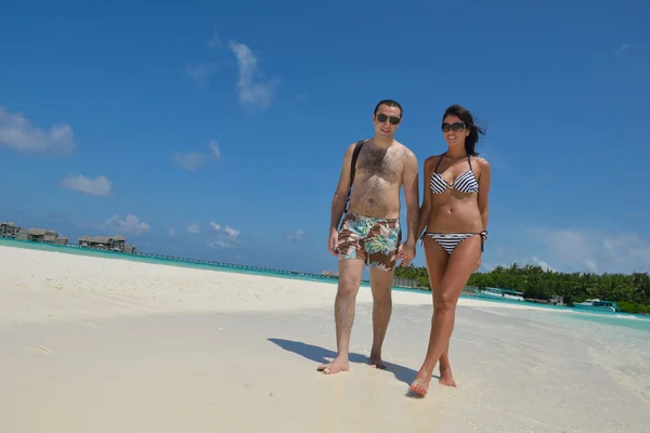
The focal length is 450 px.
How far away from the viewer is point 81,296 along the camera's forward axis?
6.16 m

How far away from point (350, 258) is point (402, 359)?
1.43m

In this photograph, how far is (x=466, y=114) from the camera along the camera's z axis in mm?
3963

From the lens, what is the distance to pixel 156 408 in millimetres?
2184

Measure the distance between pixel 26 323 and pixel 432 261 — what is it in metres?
3.57

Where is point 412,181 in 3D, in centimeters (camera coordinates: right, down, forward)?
(82, -33, 424)

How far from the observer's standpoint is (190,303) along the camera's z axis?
7.30 m

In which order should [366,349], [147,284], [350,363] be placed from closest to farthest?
1. [350,363]
2. [366,349]
3. [147,284]

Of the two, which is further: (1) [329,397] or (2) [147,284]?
(2) [147,284]

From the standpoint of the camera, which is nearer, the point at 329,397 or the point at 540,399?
the point at 329,397

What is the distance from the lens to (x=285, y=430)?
2113 millimetres

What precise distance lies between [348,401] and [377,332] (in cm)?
152

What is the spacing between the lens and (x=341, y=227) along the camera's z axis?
424 cm

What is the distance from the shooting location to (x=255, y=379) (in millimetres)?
2979

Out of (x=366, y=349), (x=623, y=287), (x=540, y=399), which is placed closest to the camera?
(x=540, y=399)

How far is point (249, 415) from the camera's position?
226 cm

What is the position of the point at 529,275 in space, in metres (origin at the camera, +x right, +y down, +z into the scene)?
(33.36, 9.65, 74.00)

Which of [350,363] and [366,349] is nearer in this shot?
[350,363]

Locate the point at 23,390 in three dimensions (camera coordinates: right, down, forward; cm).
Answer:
(-147, 85, 220)

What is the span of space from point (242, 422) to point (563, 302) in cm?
7469

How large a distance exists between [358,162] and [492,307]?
2142 cm

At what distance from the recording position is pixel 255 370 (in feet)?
10.5

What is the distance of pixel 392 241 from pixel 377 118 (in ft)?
3.88
